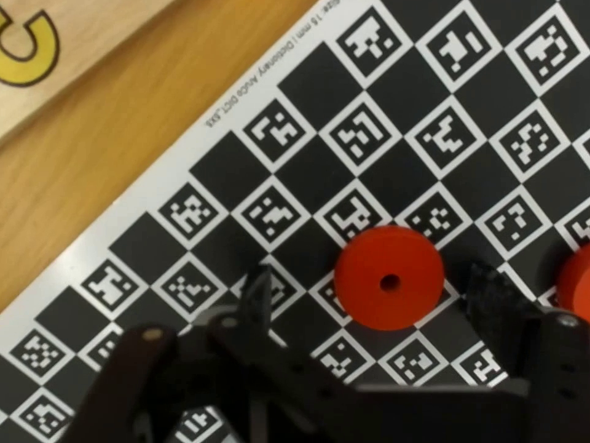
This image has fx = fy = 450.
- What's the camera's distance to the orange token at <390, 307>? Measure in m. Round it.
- approx. 0.16 meters
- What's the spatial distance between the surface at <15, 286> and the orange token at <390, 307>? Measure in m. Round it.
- approx. 0.14 meters
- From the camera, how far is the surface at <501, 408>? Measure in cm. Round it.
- approx. 9 centimeters
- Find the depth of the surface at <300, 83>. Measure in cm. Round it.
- approx. 14 centimeters
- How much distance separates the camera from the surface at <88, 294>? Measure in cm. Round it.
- approx. 16 centimeters
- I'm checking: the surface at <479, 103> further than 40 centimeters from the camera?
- no
